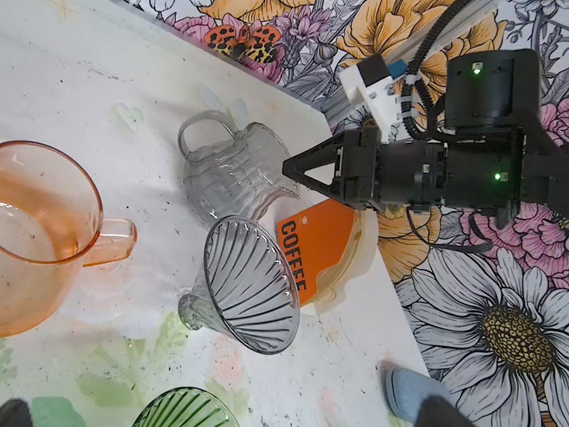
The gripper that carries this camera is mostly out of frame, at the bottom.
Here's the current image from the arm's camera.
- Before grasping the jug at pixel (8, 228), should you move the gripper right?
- nope
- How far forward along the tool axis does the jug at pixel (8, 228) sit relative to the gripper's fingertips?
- 7.6 inches forward.
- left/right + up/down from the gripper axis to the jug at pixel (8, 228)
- 6.2 inches left / 2.5 inches down.
